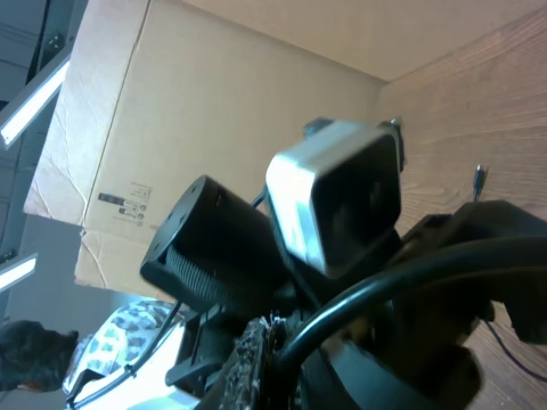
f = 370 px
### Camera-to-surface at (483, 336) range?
Roughly 41.2 centimetres

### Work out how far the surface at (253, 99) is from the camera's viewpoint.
Roughly 99.3 centimetres

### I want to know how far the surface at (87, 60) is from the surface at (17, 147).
Roughly 234.7 centimetres

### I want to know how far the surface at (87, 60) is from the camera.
Roughly 92.9 centimetres

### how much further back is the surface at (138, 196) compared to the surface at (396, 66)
Roughly 17.2 centimetres

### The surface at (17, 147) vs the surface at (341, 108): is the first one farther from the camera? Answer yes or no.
Yes

